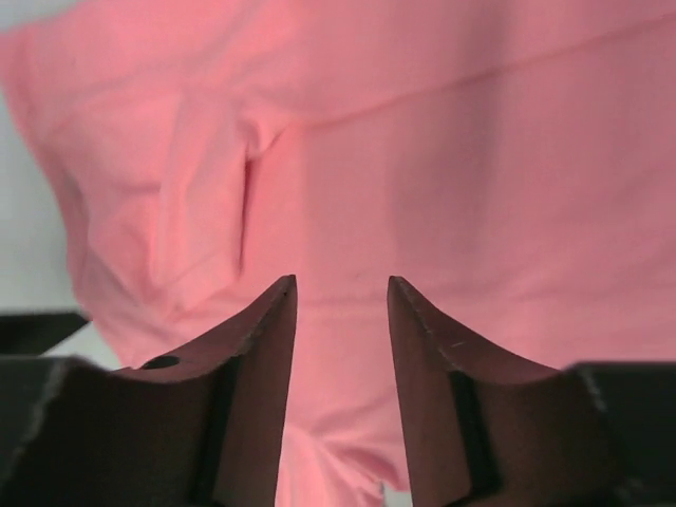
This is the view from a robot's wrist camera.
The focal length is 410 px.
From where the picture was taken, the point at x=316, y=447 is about 276 mm away.
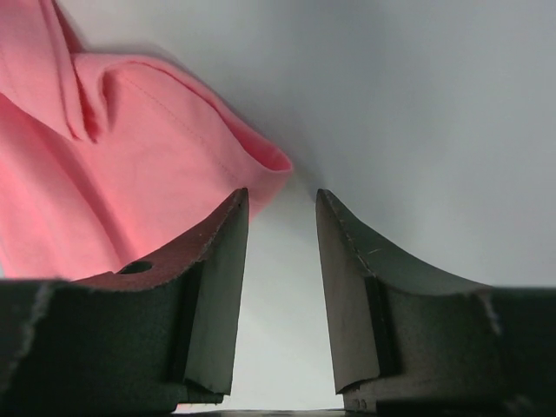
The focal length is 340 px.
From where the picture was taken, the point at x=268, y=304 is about 200 mm away.
